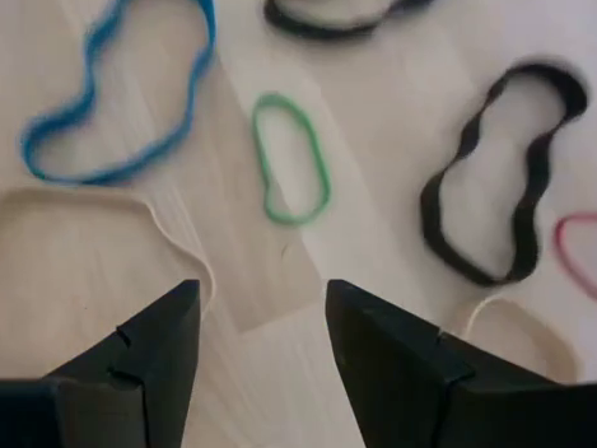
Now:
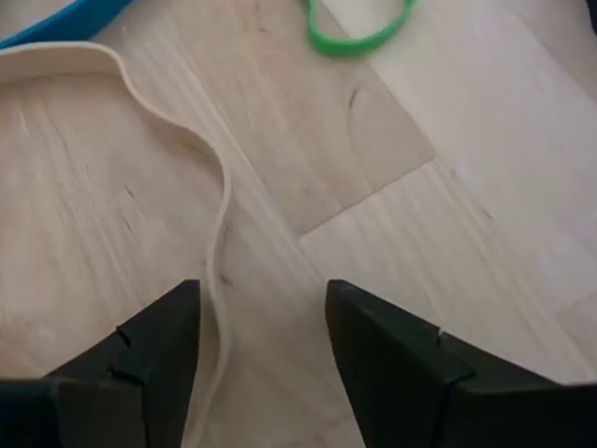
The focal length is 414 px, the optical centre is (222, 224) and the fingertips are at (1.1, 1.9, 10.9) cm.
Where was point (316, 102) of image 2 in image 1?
[262, 250]
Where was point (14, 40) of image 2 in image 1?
[78, 178]
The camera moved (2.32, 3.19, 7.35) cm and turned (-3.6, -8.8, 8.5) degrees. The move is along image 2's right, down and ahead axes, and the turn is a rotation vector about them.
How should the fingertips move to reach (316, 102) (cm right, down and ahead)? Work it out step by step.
In image 1: (262, 250)
Lens distortion: small
Without the rotation = (262, 250) rotated by (3.6, 8.8, -8.5) degrees = (329, 213)
Shift in y = 213 - 102 = 111 px
Pixels from centre = 213 - 224 = -11 px
Depth = (focal length * move down - pixels from centre * move ahead) / shift = (414 * 3.19 - (-11) * 7.35) / 111 = (1320.66 - (-80.85)) / 111 = 1401.51 / 111 = 12.6 cm
Right of the camera = (x - centre x) * depth / focal length = (316 - 222) * 12.6 / 414 = 2.9 cm
Down from the camera = (y - centre y) * depth / focal length = (102 - 224) * 12.6 / 414 = -3.7 cm
Offset = (right, down, depth) - fingertips = (2.9, -3.7, 12.6) - (1.1, 1.9, 10.9) = (1.8, -5.6, 1.7) cm
Between the fingers? no
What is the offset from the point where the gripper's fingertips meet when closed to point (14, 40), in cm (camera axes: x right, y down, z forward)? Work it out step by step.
In image 1: (78, 178)
Lens distortion: small
Without the rotation = (78, 178) rotated by (3.6, 8.8, -8.5) degrees = (138, 170)
Shift in y = 170 - 40 = 130 px
Pixels from centre = 170 - 224 = -54 px
Depth = (focal length * move down - pixels from centre * move ahead) / shift = (414 * 3.19 - (-54) * 7.35) / 130 = (1320.66 - (-396.9)) / 130 = 1717.56 / 130 = 13.2 cm
Right of the camera = (x - centre x) * depth / focal length = (14 - 222) * 13.2 / 414 = -6.6 cm
Down from the camera = (y - centre y) * depth / focal length = (40 - 224) * 13.2 / 414 = -5.9 cm
Offset = (right, down, depth) - fingertips = (-6.6, -5.9, 13.2) - (1.1, 1.9, 10.9) = (-7.7, -7.8, 2.3) cm
Between the fingers? no
